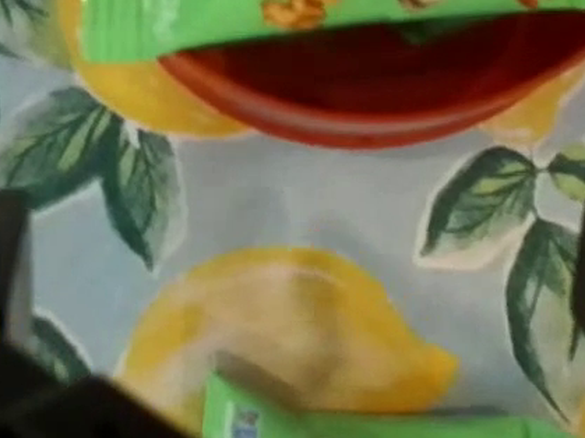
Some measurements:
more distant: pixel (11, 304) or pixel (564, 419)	Pixel (564, 419).
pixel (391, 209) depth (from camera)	269 mm.
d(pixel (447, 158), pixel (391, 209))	19 mm.
